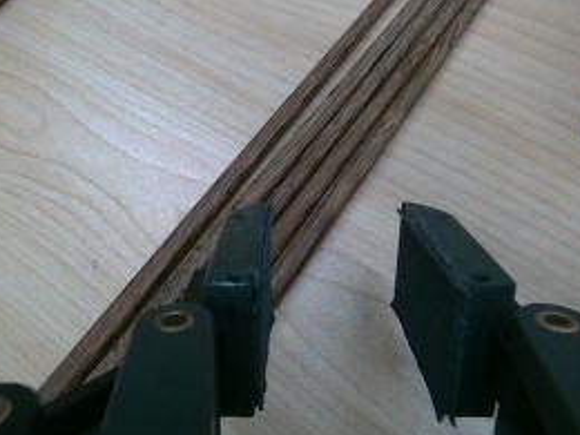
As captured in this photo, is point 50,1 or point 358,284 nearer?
point 358,284

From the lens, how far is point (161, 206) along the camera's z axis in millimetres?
137

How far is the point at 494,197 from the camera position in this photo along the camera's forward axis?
0.449ft

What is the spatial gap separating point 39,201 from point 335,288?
87mm

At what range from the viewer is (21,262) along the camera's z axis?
0.432ft

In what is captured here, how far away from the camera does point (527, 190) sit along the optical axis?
5.41 inches

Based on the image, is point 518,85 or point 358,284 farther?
point 518,85

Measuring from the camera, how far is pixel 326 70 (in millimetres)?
150

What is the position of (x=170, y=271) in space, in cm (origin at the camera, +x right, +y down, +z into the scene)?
(-3.1, 1.4, 12.8)

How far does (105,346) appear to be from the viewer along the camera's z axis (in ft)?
0.392

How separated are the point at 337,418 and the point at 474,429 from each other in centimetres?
3.2

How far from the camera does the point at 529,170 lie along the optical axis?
0.459 feet

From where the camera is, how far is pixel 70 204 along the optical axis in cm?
13.8

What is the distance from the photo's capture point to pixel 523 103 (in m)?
0.148

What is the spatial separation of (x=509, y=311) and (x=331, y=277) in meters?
0.061

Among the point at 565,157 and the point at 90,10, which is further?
the point at 90,10

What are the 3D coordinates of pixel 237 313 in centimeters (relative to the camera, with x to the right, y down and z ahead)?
(-0.8, 1.4, 7.4)

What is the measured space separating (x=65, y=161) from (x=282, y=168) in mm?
64

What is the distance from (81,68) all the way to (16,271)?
0.068 meters

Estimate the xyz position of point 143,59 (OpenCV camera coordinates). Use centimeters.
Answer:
(-4.7, -5.1, 15.7)

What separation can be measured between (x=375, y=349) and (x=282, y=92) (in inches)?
3.20
